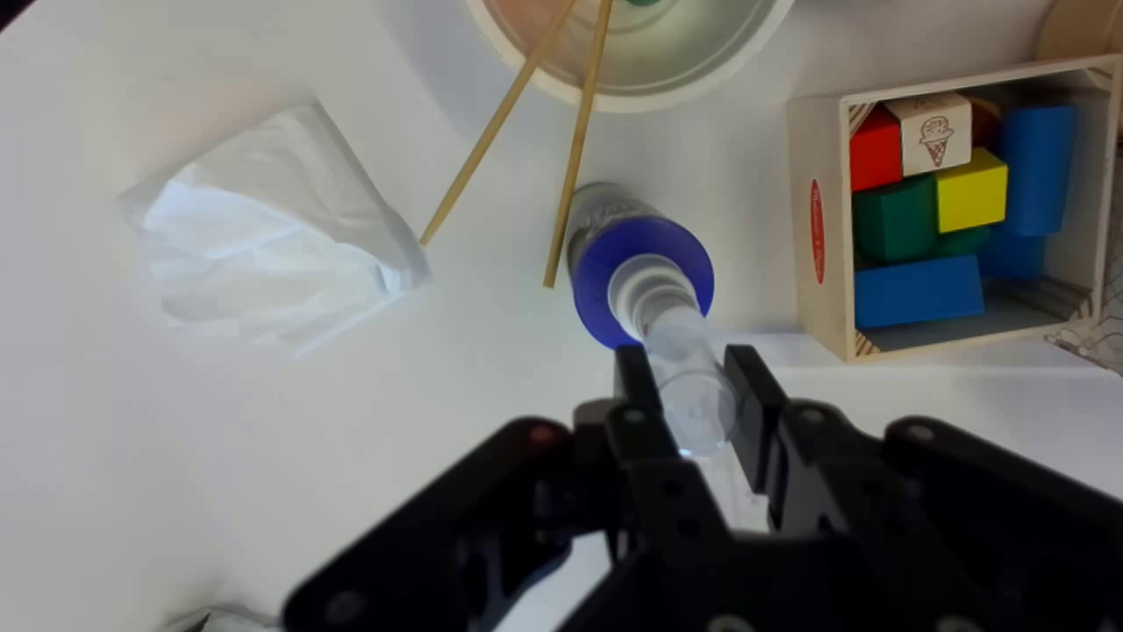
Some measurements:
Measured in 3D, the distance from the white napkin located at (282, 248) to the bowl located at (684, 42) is 232mm.
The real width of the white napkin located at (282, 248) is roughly 130mm.
